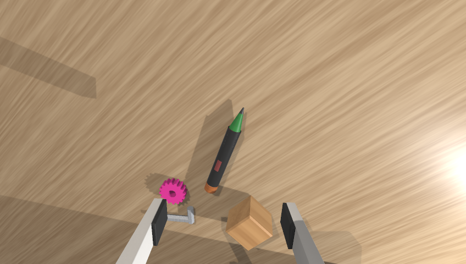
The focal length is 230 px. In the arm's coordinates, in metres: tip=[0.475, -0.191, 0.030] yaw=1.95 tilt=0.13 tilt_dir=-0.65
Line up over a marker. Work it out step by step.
Marker: at (224, 154)
Spot straight below the gripper: (235, 153)
Offset right in the picture ≈ -0.008 m
Offset up in the picture ≈ 0.004 m
Picture right, in the arm's axes = (cos(yaw), sin(yaw)) = (cos(1.95), sin(1.95)) = (-0.370, 0.929)
Picture up, in the arm's axes = (-sin(yaw), cos(yaw)) = (-0.929, -0.370)
Move = offset right × picture right + offset up × picture up = -0.008 × (-0.370, 0.929) + 0.004 × (-0.929, -0.370) = (-0.001, -0.009) m
Target = tip + move = (0.475, -0.191) + (-0.001, -0.009) = (0.474, -0.200) m
Length of the move = √((-0.001)² + (-0.009)²) = 0.009 m
Lined up already (within 0.02 m)? 0.009 < 0.02, so yes
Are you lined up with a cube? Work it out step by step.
Cube: at (249, 223)
Spot straight below the gripper: (235, 153)
Offset right in the picture ≈ 0.018 m
Offset up in the picture ≈ -0.050 m
Picture right, in the arm's axes = (cos(yaw), sin(yaw)) = (cos(1.95), sin(1.95)) = (-0.370, 0.929)
Picture up, in the arm's axes = (-sin(yaw), cos(yaw)) = (-0.929, -0.370)
Move = offset right × picture right + offset up × picture up = 0.018 × (-0.370, 0.929) + (-0.050) × (-0.929, -0.370) = (0.040, 0.035) m
Target = tip + move = (0.475, -0.191) + (0.040, 0.035) = (0.515, -0.156) m
Length of the move = √(0.040² + 0.035²) = 0.053 m
Lined up (within 0.02 m)? 0.053 ≥ 0.02, so no
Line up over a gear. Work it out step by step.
Gear: at (171, 194)
Spot straight below the gripper: (235, 153)
Offset right in the picture ≈ -0.059 m
Offset up in the picture ≈ -0.049 m
Picture right, in the arm's axes = (cos(yaw), sin(yaw)) = (cos(1.95), sin(1.95)) = (-0.370, 0.929)
Picture up, in the arm's axes = (-sin(yaw), cos(yaw)) = (-0.929, -0.370)
Move = offset right × picture right + offset up × picture up = -0.059 × (-0.370, 0.929) + (-0.049) × (-0.929, -0.370) = (0.067, -0.037) m
Target = tip + move = (0.475, -0.191) + (0.067, -0.037) = (0.542, -0.228) m
Length of the move = √(0.067² + (-0.037)²) = 0.077 m
Lined up already (within 0.02 m)? 0.077 ≥ 0.02, so no
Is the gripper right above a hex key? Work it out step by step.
Hex key: at (182, 217)
Spot straight below the gripper: (235, 153)
Offset right in the picture ≈ -0.050 m
Offset up in the picture ≈ -0.077 m
Picture right, in the arm's axes = (cos(yaw), sin(yaw)) = (cos(1.95), sin(1.95)) = (-0.370, 0.929)
Picture up, in the arm's axes = (-sin(yaw), cos(yaw)) = (-0.929, -0.370)
Move = offset right × picture right + offset up × picture up = -0.050 × (-0.370, 0.929) + (-0.077) × (-0.929, -0.370) = (0.090, -0.018) m
Target = tip + move = (0.475, -0.191) + (0.090, -0.018) = (0.565, -0.209) m
Length of the move = √(0.090² + (-0.018)²) = 0.092 m
Lined up (within 0.02 m)? 0.092 ≥ 0.02, so no
